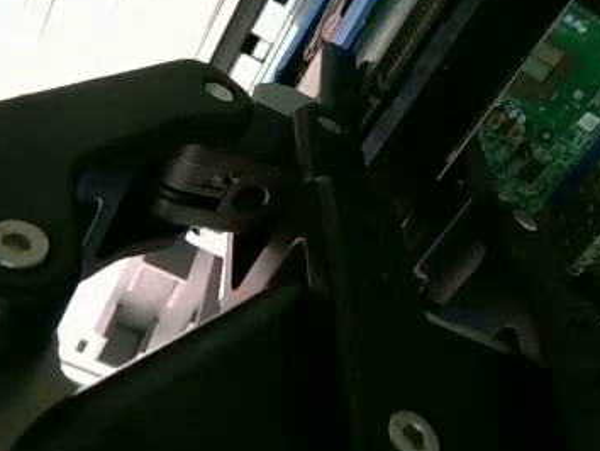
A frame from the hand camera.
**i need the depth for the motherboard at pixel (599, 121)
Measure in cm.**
45.8 centimetres

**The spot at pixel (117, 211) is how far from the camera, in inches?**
4.0 inches

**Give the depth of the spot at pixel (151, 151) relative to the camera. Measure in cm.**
9.5 centimetres

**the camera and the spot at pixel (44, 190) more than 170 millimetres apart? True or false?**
false

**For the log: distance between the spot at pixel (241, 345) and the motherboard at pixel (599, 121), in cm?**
44.8 centimetres

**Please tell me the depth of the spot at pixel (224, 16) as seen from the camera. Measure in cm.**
27.9 centimetres

